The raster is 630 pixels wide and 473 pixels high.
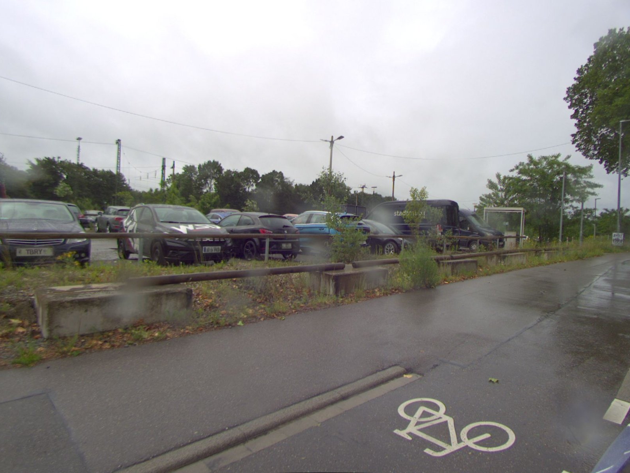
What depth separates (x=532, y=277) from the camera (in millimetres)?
10046

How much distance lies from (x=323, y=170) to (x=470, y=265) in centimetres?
480

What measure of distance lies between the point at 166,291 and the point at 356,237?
6.51 m

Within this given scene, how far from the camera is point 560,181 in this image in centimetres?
2602

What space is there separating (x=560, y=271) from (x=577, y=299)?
186 inches

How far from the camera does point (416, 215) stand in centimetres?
1390

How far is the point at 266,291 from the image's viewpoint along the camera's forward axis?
6.41 meters

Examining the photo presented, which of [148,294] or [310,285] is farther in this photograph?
[310,285]

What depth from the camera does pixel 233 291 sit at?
6.55 m

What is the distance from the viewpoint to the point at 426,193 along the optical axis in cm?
1361

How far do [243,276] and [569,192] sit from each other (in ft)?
89.5

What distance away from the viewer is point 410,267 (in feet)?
26.6

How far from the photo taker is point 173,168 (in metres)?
43.3

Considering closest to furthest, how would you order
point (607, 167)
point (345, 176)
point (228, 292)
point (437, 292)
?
1. point (228, 292)
2. point (437, 292)
3. point (345, 176)
4. point (607, 167)

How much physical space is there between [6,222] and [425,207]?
12.0 metres

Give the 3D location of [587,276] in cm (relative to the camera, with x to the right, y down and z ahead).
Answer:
(751, 107, 1057)

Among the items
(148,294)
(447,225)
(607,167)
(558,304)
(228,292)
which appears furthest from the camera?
(607,167)

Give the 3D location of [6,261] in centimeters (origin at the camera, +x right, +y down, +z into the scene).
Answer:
(-469, 37, 610)

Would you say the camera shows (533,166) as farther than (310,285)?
Yes

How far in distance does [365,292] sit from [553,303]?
337 centimetres

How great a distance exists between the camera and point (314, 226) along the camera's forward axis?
45.1 ft

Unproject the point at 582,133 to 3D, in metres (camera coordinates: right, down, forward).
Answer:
(34.60, -12.79, 49.45)

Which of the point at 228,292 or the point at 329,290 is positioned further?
the point at 329,290
